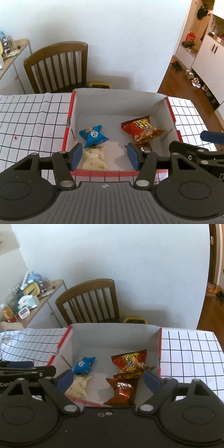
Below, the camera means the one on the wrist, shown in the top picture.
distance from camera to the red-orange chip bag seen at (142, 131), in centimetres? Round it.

The depth is 34 cm.

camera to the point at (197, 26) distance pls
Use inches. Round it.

It's 74 in away.

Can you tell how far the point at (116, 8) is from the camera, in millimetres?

Roughly 707 mm.

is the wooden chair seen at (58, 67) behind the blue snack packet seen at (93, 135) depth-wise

Yes.

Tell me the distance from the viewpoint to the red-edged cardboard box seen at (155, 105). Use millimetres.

It's about 402 mm away.

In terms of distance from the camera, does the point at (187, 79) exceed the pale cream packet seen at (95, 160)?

Yes.

